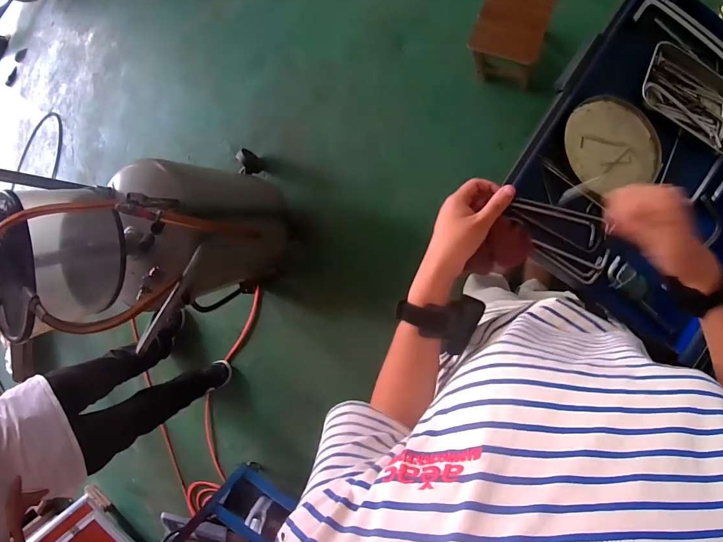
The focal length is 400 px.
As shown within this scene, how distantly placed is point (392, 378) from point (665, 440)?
0.974ft

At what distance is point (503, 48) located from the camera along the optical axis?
3.034 ft

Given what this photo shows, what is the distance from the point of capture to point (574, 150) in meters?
0.529

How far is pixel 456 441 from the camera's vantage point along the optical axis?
21.3cm

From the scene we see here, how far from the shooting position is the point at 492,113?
47.04 inches

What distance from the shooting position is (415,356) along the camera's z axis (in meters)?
0.418

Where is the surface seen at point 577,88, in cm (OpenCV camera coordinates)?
(29.9, -27.3, 47.1)

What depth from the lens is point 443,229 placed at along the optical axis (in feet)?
1.403

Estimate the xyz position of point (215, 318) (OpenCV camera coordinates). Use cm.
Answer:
(-63.1, 19.3, 160.3)

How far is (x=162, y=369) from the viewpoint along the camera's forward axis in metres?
1.675

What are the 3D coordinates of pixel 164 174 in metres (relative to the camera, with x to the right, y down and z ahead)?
(-0.505, -0.231, 0.885)

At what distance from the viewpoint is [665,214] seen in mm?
247

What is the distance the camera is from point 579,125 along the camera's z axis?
52.4cm
